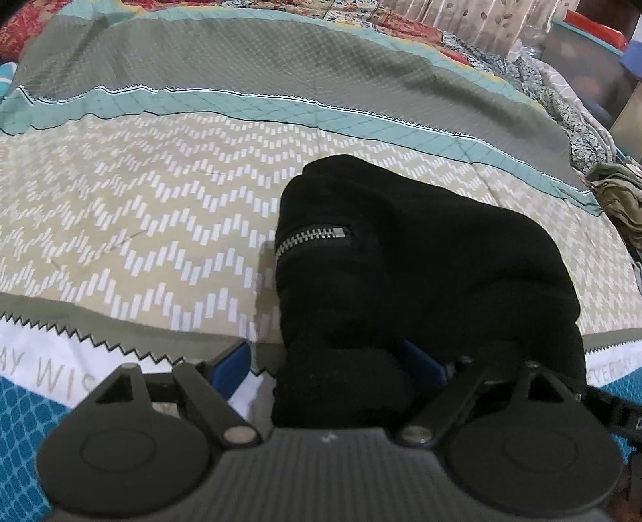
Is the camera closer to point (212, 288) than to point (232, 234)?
Yes.

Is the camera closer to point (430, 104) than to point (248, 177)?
No.

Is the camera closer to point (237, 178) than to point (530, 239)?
No.

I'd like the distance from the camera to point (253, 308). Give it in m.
0.175 m.

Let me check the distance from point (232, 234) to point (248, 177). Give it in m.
0.068 m.

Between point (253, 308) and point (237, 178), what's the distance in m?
0.125 m.

